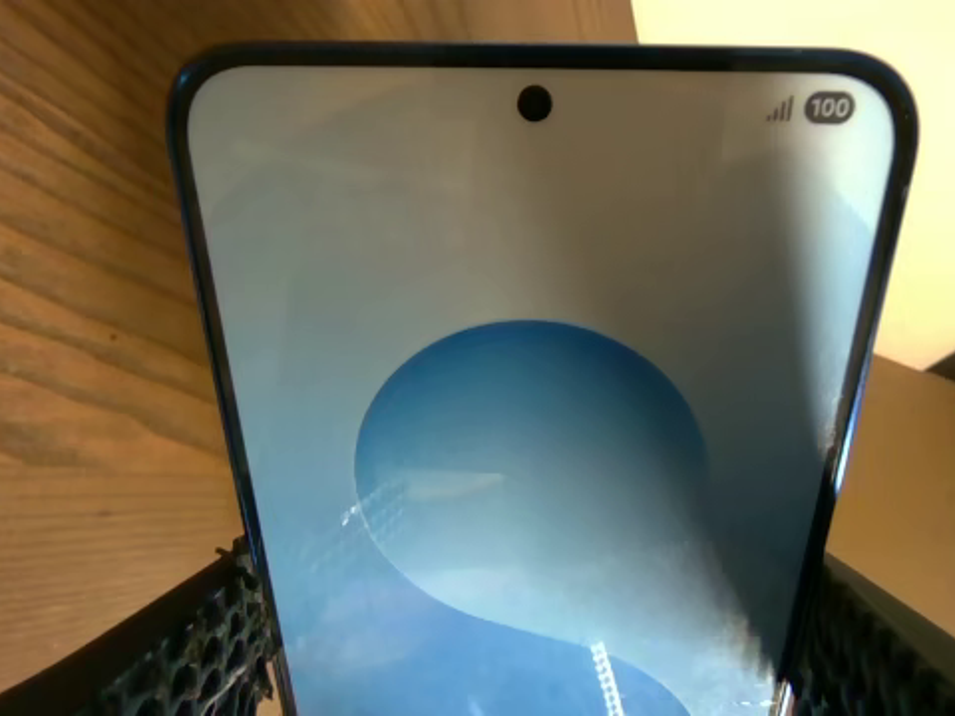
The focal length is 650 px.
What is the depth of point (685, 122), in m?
0.064
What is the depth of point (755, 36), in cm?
40.8
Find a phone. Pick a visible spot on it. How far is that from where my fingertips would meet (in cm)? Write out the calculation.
Where the fingertips would meet: pixel (529, 587), depth ≈ 9.5 cm
Phone: pixel (542, 245), depth ≈ 6.9 cm
Ahead = object depth - fingertip depth = 6.9 - 9.5 = -2.6 cm
Right of the fingertips ≈ 0.2 cm
Down from the fingertips ≈ -4.6 cm
Straight-line distance = √(ahead² + right² + down²) = √((-2.6)² + 0.2² + (-4.6)²) = 5.3 cm
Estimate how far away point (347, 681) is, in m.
0.093
